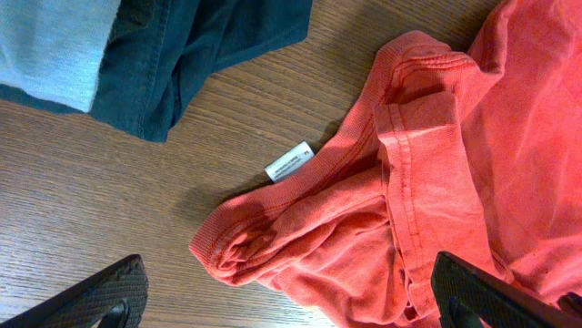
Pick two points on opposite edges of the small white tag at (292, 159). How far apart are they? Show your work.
Actual span: about 3.2 cm
Endpoints: (270, 176), (309, 148)
Span in pixels = sqrt((309 - 270)^2 + (176 - 148)^2) = 48 px
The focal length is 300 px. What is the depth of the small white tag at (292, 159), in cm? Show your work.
Distance = focal length * actual span / span in pixels = 300 * 3.2 / 48 = 20.0 cm
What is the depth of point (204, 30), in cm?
14.4
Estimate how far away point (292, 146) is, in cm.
19.7
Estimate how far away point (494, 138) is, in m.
0.221
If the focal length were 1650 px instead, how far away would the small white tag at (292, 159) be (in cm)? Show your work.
Distance = focal length * actual span / span in pixels = 1650 * 3.2 / 48 = 110.0 cm
